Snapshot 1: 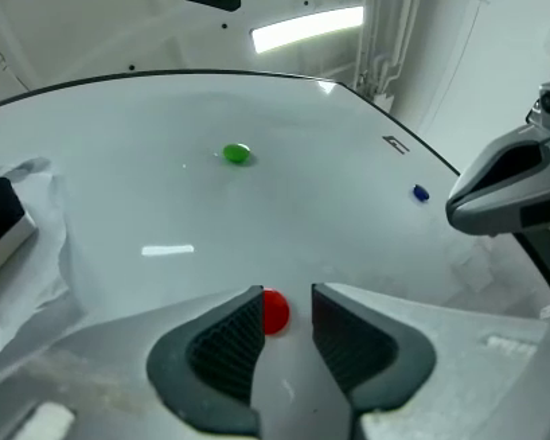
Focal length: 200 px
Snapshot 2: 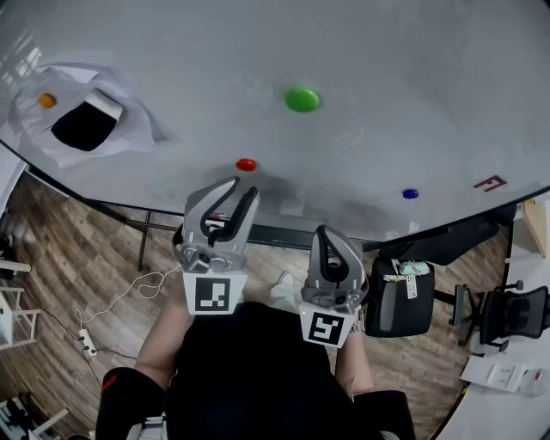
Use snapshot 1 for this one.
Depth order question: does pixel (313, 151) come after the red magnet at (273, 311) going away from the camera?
yep

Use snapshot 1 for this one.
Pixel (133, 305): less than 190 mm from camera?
yep

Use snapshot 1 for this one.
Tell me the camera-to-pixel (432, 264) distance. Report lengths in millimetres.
196

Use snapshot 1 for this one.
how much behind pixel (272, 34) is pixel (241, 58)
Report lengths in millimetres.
732

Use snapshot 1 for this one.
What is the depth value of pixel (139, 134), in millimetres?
199

